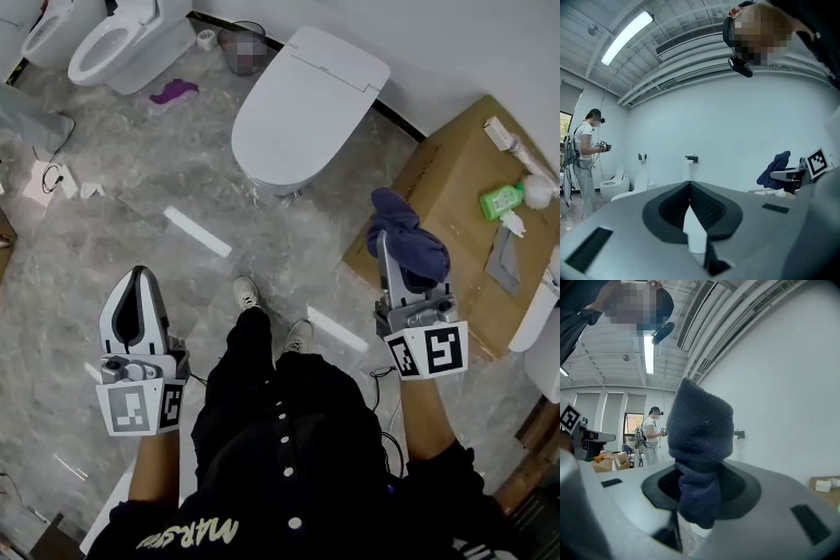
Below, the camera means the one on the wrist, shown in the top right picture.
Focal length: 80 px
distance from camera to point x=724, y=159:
108.3 centimeters
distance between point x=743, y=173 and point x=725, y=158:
30.6 centimeters
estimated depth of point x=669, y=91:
157.5 centimeters
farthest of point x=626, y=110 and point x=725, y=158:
point x=626, y=110
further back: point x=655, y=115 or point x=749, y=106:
point x=655, y=115
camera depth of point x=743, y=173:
99.1 centimeters
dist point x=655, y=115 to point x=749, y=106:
171.5 centimeters
